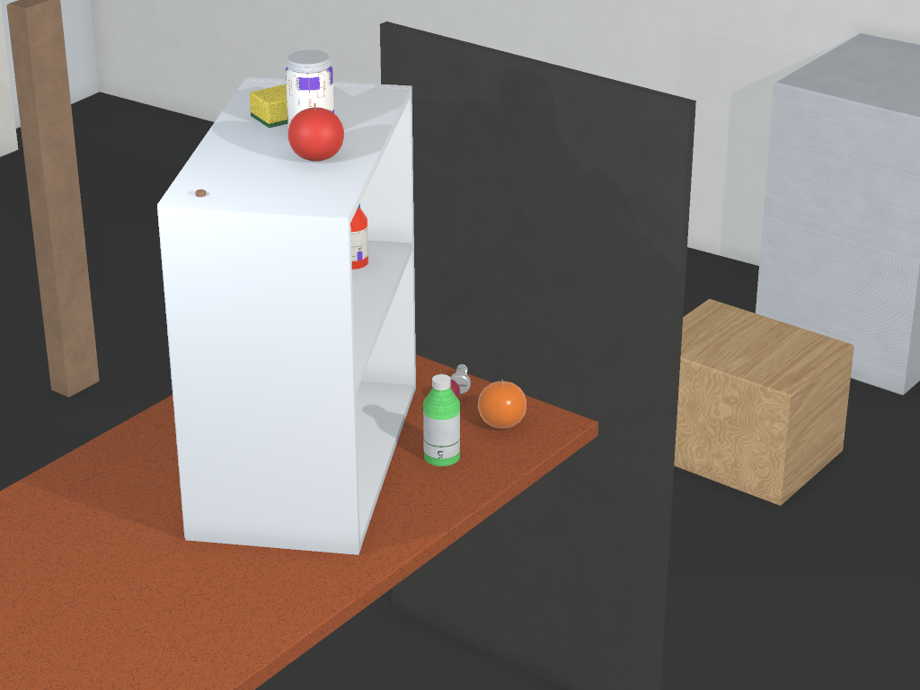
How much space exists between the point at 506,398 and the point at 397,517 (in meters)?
0.324

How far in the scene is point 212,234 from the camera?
277.5 cm

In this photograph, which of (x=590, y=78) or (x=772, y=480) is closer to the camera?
(x=590, y=78)

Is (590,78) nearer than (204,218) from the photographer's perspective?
No

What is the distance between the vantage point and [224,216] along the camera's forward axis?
9.049 feet

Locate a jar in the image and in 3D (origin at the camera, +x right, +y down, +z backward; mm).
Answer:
[308,82], at (-229, -397, -2938)

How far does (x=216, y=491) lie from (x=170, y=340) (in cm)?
26.5

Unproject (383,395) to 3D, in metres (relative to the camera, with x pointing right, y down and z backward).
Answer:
(-0.135, 0.089, -3.408)

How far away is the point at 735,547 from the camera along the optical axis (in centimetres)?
446.8

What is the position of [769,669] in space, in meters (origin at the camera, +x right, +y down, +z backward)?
(0.648, 0.680, -4.071)

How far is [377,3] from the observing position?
6155 mm

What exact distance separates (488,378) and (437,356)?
0.418ft

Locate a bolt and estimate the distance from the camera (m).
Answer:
(462, 378), 3.422 m

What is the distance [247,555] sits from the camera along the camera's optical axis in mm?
3000

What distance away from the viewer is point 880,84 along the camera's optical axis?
493.5 centimetres

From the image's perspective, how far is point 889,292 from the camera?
498.4 centimetres

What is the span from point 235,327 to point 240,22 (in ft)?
12.598

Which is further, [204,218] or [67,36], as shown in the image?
[67,36]

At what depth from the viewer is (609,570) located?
3.807 m
